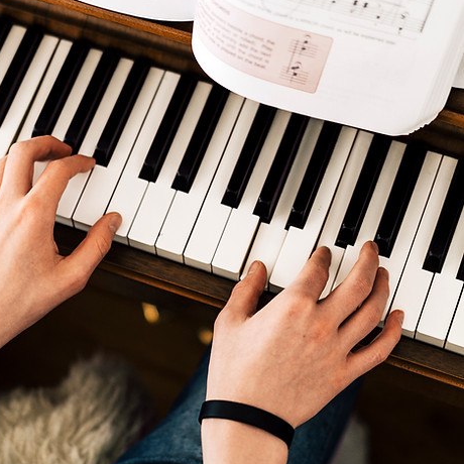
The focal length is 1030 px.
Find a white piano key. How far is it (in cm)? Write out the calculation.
Pixel: (417, 253)
Edge pixels: (402, 332), (447, 156)
Size in the image = √((447 − 402)² + (332 − 156)²) = 182 px
Physical size ≈ 13.5 cm
Distance from the camera = focal length × physical size / size in the image = 1030 × 13.5 / 182 = 76.4 cm
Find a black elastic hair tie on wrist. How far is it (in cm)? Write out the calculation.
Pixel: (248, 418)
Edge pixels: (202, 404), (294, 431)
Size in the image = √((294 − 202)² + (431 − 404)²) = 96 px
Physical size ≈ 6.5 cm
Distance from the camera = focal length × physical size / size in the image = 1030 × 6.5 / 96 = 69.7 cm
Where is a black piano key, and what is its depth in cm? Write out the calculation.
Pixel: (363, 191)
Edge pixels: (342, 247), (383, 136)
Size in the image = √((383 − 342)² + (247 − 136)²) = 118 px
Physical size ≈ 9.1 cm
Distance from the camera = focal length × physical size / size in the image = 1030 × 9.1 / 118 = 79.4 cm
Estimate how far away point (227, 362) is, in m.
0.715
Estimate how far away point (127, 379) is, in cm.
92.2
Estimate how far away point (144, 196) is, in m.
0.797
